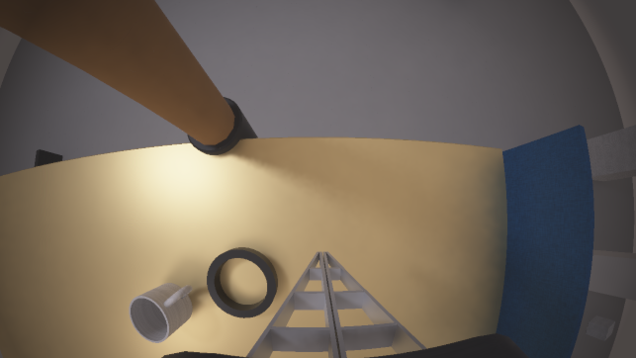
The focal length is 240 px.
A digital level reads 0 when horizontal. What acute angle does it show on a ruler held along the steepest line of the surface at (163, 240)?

0°

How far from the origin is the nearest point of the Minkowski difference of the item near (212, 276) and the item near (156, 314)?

2 cm

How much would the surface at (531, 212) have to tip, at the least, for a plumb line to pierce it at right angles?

90°

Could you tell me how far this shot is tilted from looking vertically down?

9°

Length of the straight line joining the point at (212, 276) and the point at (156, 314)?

14 cm

